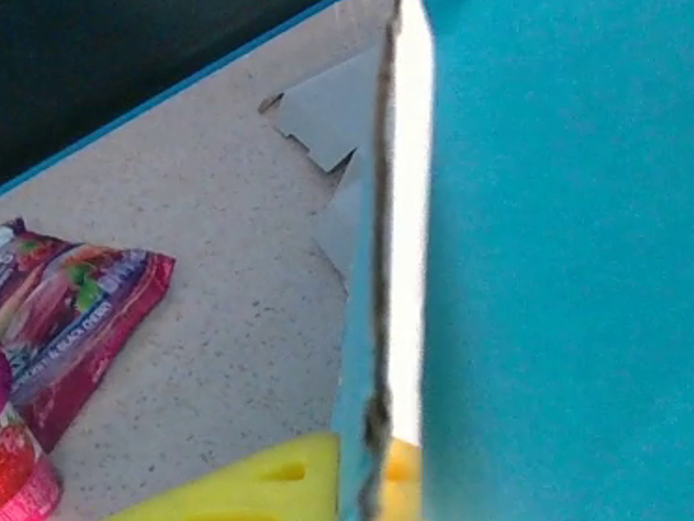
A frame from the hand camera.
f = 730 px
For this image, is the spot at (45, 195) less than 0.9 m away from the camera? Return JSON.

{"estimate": true}

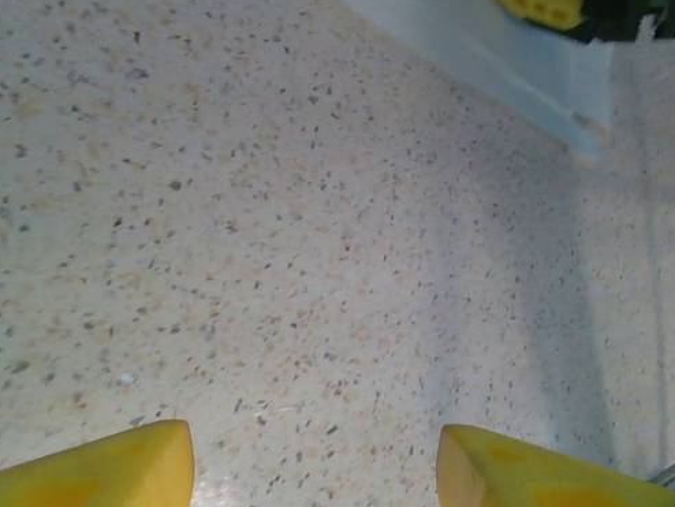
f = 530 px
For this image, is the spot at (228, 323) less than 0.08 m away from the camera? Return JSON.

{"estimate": false}

